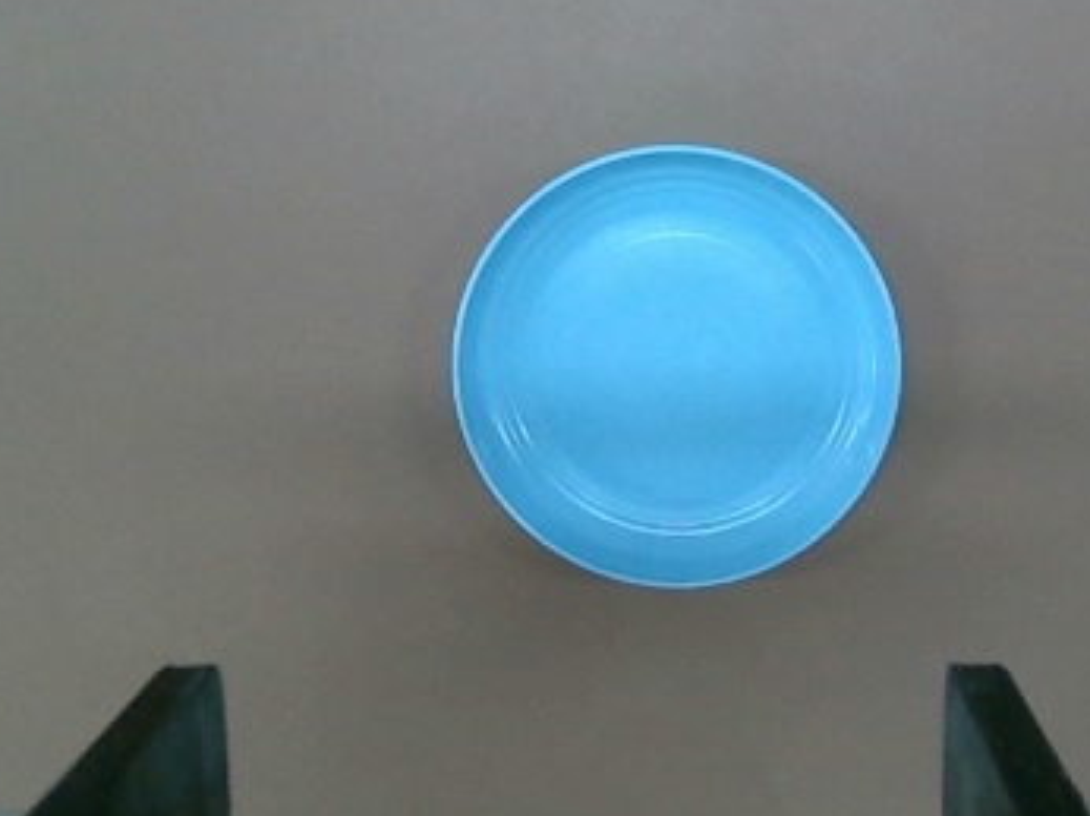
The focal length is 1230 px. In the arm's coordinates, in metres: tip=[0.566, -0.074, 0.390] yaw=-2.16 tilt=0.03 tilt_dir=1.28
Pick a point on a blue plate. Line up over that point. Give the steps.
Blue plate: at (678, 335)
Spot straight below the gripper: (668, 284)
Gap right in the image ≈ 0.004 m
Gap up in the image ≈ -0.024 m
Image right, in the arm's axes = (cos(yaw), sin(yaw)) = (cos(-2.16), sin(-2.16)) = (-0.556, -0.831)
Image up, in the arm's axes = (-sin(yaw), cos(yaw)) = (0.831, -0.556)
Move = gap right × image right + gap up × image up = 0.004 × (-0.556, -0.831) + (-0.024) × (0.831, -0.556) = (-0.022, 0.010) m
Goal = tip + move = (0.566, -0.074) + (-0.022, 0.010) = (0.544, -0.064) m
Length of the move = √((-0.022)² + 0.010²) = 0.024 m
Lined up already (within 0.02 m)? 0.024 ≥ 0.02, so no
